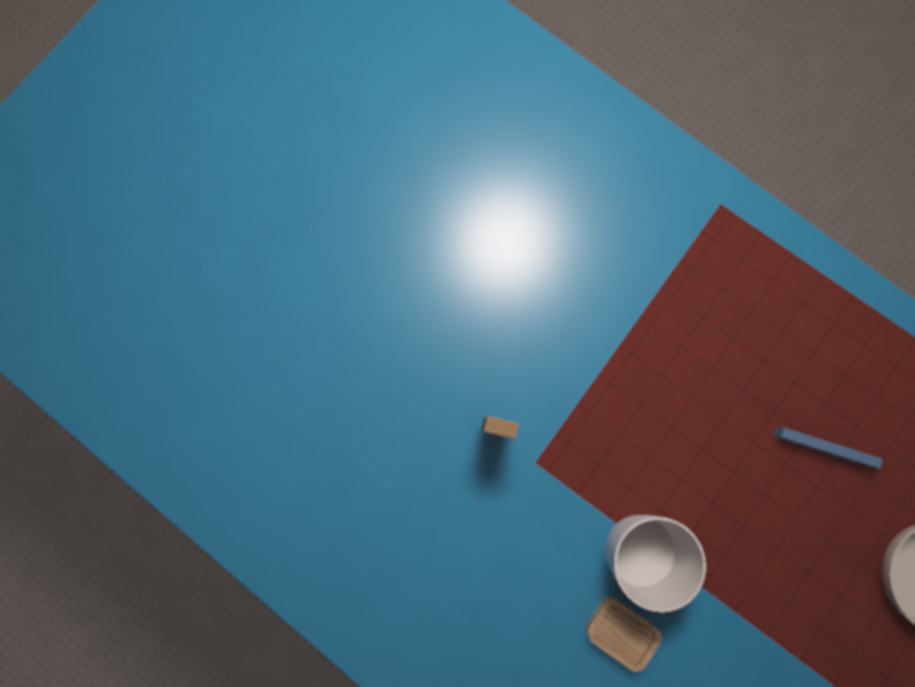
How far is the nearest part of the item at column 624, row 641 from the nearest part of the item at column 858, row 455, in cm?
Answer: 25 centimeters
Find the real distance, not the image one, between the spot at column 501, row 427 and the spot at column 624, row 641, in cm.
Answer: 29 centimeters
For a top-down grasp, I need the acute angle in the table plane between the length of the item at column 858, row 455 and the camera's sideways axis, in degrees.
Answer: 18 deg
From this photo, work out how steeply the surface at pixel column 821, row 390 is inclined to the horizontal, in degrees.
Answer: 0 deg
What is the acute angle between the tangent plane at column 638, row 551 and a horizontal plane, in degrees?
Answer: 0 deg
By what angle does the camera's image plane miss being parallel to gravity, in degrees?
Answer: 82 deg
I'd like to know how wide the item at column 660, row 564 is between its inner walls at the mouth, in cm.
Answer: 9 centimeters
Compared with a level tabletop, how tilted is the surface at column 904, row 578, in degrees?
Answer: 0 deg
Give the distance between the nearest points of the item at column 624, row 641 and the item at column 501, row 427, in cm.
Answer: 21 centimeters
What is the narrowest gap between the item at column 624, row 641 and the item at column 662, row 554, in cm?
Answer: 2 centimeters
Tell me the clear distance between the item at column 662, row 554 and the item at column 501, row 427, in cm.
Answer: 15 centimeters
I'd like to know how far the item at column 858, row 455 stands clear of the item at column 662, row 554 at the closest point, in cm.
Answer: 16 centimeters
